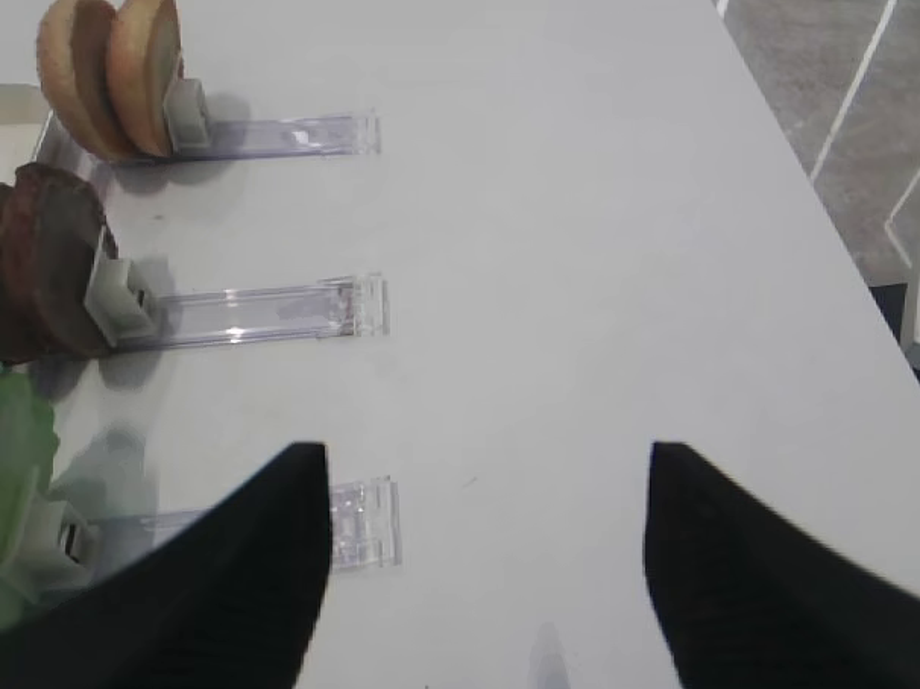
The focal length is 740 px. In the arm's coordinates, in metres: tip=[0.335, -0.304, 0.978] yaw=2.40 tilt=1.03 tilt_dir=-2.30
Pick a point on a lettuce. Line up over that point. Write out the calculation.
Lettuce: pixel (18, 500)
Going straight down, the gripper lands: below the picture
Offset right in the picture ≈ -0.155 m
Offset up in the picture ≈ 0.060 m
Picture right, in the arm's axes = (cos(yaw), sin(yaw)) = (cos(2.40), sin(2.40)) = (-0.737, 0.675)
Picture up, in the arm's axes = (-sin(yaw), cos(yaw)) = (-0.675, -0.737)
Move = offset right * picture right + offset up * picture up = -0.155 * (-0.737, 0.675) + 0.060 * (-0.675, -0.737) = (0.074, -0.149) m
Goal = tip + move = (0.335, -0.304) + (0.074, -0.149) = (0.409, -0.453) m
Length of the move = sqrt(0.074^2 + (-0.149)^2) = 0.166 m
Lined up before moving (within 0.02 m)? 0.166 >= 0.02, so no
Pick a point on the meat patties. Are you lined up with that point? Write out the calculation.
Meat patties: pixel (49, 263)
Going straight down, the gripper lands: below the picture
Offset right in the picture ≈ -0.170 m
Offset up in the picture ≈ 0.151 m
Picture right, in the arm's axes = (cos(yaw), sin(yaw)) = (cos(2.40), sin(2.40)) = (-0.737, 0.675)
Picture up, in the arm's axes = (-sin(yaw), cos(yaw)) = (-0.675, -0.737)
Move = offset right * picture right + offset up * picture up = -0.170 * (-0.737, 0.675) + 0.151 * (-0.675, -0.737) = (0.023, -0.226) m
Goal = tip + move = (0.335, -0.304) + (0.023, -0.226) = (0.358, -0.530) m
Length of the move = sqrt(0.023^2 + (-0.226)^2) = 0.227 m
Lined up (within 0.02 m)? 0.227 >= 0.02, so no
